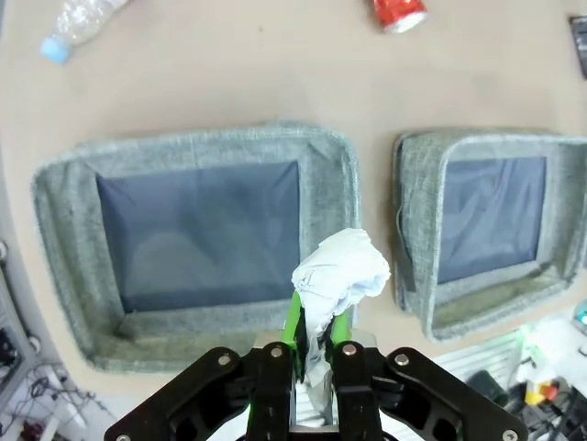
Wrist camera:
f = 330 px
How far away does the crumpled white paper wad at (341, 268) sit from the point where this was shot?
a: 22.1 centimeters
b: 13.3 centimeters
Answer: b
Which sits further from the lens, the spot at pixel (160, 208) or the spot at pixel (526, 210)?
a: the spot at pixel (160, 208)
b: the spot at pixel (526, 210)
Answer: b
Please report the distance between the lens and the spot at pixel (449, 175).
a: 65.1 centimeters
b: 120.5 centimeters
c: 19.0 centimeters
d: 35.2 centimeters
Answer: d
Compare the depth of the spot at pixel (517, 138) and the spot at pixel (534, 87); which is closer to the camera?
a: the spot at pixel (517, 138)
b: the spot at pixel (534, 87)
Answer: a
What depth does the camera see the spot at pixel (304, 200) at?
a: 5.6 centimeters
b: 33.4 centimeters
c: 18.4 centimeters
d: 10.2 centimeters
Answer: b
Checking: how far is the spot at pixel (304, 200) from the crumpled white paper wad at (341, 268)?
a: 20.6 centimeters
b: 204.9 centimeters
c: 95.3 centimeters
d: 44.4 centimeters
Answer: a
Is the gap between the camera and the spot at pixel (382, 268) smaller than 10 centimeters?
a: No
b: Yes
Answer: a
